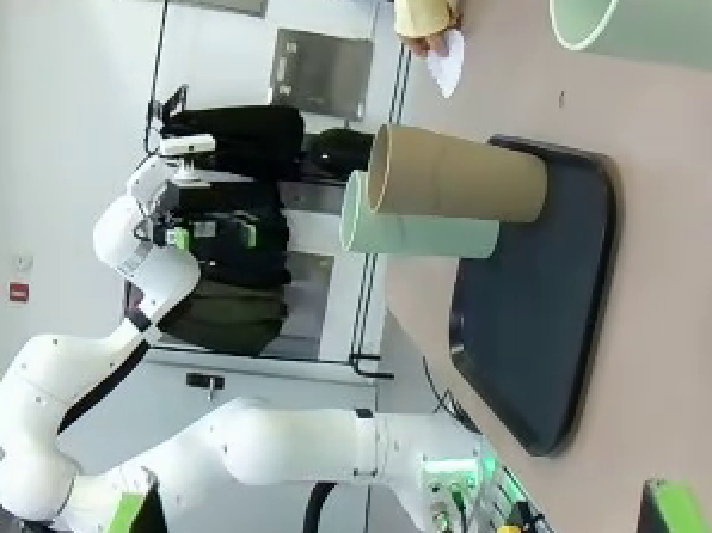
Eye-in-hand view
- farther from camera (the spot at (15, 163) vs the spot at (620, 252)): the spot at (15, 163)
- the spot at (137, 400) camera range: 15.2 ft
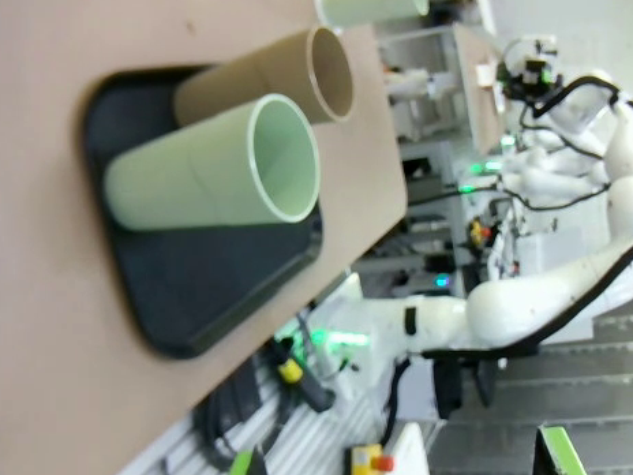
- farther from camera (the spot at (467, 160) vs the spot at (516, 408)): the spot at (516, 408)
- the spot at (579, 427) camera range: 11.3 ft
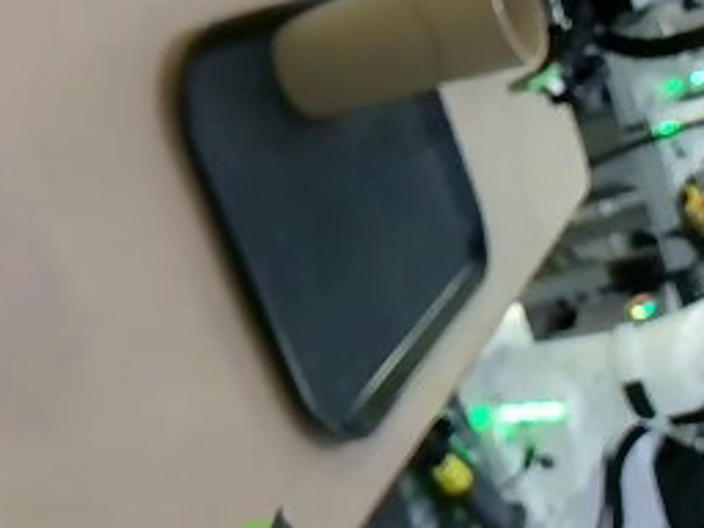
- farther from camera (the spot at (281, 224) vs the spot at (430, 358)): the spot at (430, 358)
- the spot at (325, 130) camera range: 2.2 ft
